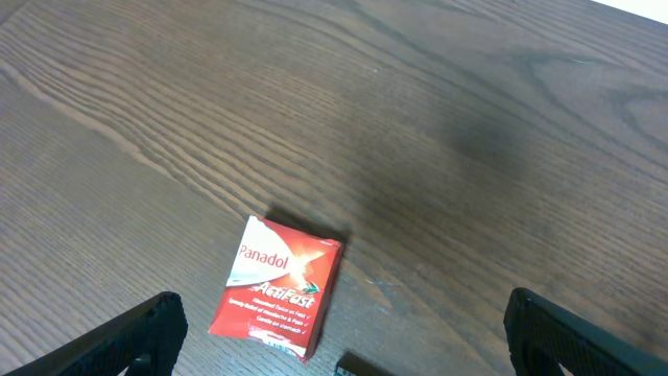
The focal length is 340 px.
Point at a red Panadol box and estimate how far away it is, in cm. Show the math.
Pixel: (269, 312)
Opposite edges: (261, 341), (295, 230)
Size in pixels = sqrt((295 - 261)^2 + (341 - 230)^2) = 116 px
Real size ≈ 7.7 cm
Depth = focal length * real size / size in pixels = 340 * 7.7 / 116 = 22.6 cm
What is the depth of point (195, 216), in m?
0.29
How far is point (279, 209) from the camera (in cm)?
28.5
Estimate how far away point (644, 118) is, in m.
0.29
